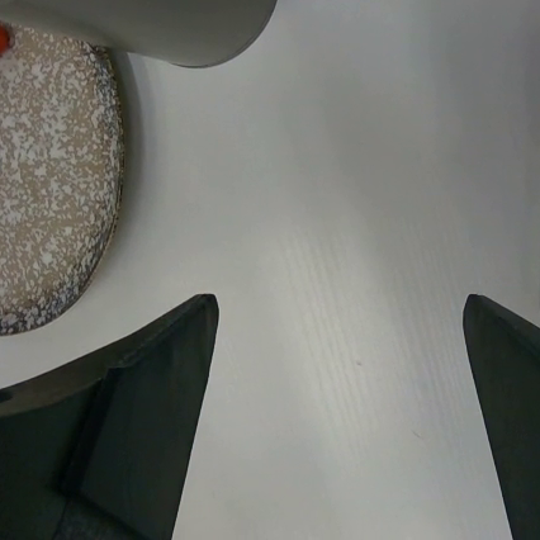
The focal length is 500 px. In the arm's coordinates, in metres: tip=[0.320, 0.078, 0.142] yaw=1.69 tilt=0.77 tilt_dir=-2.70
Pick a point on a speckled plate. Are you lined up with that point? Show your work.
Speckled plate: pixel (28, 124)
Spot straight below the gripper: (411, 241)
Offset right in the picture: about -0.248 m
Offset up in the picture: about 0.069 m
Picture right, in the arm's axes = (cos(yaw), sin(yaw)) = (cos(1.69), sin(1.69)) = (-0.119, 0.993)
Picture up, in the arm's axes = (-sin(yaw), cos(yaw)) = (-0.993, -0.119)
Move = offset right * picture right + offset up * picture up = -0.248 * (-0.119, 0.993) + 0.069 * (-0.993, -0.119) = (-0.039, -0.254) m
Target = tip + move = (0.320, 0.078) + (-0.039, -0.254) = (0.281, -0.176) m
Length of the move = sqrt((-0.039)^2 + (-0.254)^2) = 0.257 m
Lined up (within 0.02 m)? 0.257 >= 0.02, so no
